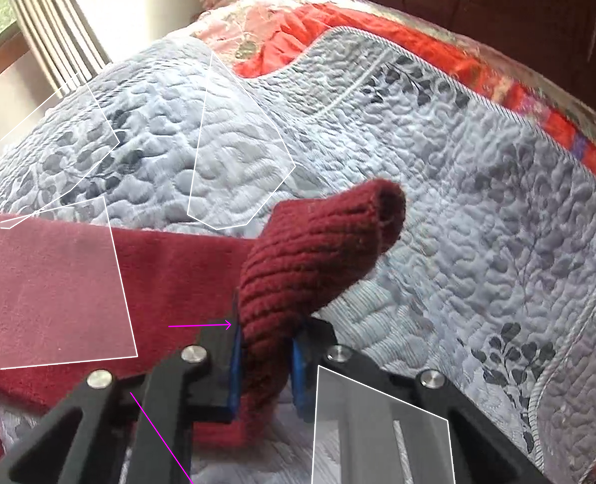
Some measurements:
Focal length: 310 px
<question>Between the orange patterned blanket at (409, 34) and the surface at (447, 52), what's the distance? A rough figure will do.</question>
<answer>The vector from the orange patterned blanket at (409, 34) to the surface at (447, 52) has a length of 8 centimetres.</answer>
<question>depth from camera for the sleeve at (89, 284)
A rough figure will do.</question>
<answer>The estimated depth of the sleeve at (89, 284) from the camera is 17 centimetres.</answer>
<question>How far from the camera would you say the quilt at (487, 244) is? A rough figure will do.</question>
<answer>The quilt at (487, 244) sits 31 centimetres from the camera.</answer>
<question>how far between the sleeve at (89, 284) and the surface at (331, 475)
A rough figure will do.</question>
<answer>The distance separating the sleeve at (89, 284) and the surface at (331, 475) is roughly 18 centimetres.</answer>
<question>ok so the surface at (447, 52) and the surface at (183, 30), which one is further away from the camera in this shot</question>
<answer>In this photo, of the surface at (447, 52) and the surface at (183, 30), the more distant one is the surface at (183, 30).</answer>
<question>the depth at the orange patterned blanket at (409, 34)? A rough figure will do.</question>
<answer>The camera sees the orange patterned blanket at (409, 34) at a depth of 41 centimetres.</answer>
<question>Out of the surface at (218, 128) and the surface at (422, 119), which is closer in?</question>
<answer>Comparing how far the surface at (218, 128) and the surface at (422, 119) are from the camera, the nearer is the surface at (218, 128).</answer>
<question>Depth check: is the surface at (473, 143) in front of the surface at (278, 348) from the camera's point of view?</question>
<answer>no</answer>
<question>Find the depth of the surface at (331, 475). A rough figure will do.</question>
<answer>The camera sees the surface at (331, 475) at a depth of 12 centimetres.</answer>
